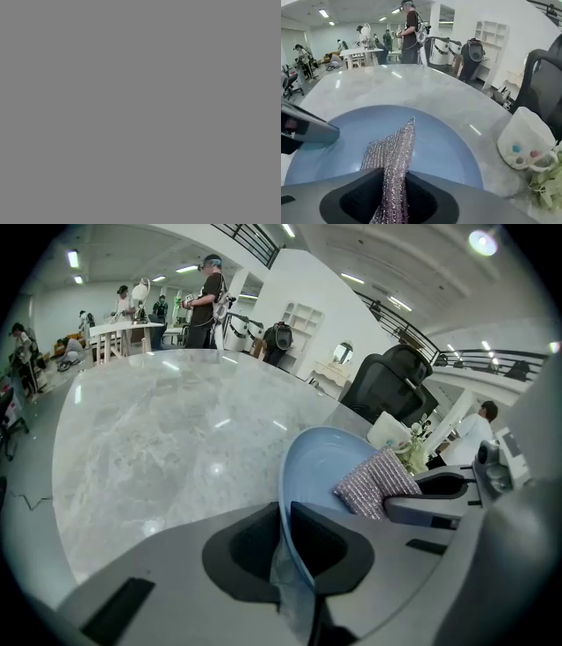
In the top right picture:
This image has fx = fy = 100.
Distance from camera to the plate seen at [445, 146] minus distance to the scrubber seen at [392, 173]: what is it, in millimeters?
Around 85 millimetres deeper.
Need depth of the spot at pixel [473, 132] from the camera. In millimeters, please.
233 millimetres from the camera.
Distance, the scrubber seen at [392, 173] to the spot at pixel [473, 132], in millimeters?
~209 millimetres
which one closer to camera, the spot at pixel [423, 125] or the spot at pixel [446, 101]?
Going with the spot at pixel [423, 125].
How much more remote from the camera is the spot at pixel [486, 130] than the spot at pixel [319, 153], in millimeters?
That's about 152 millimetres.
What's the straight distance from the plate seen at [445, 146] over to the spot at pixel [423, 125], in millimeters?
Around 54 millimetres.
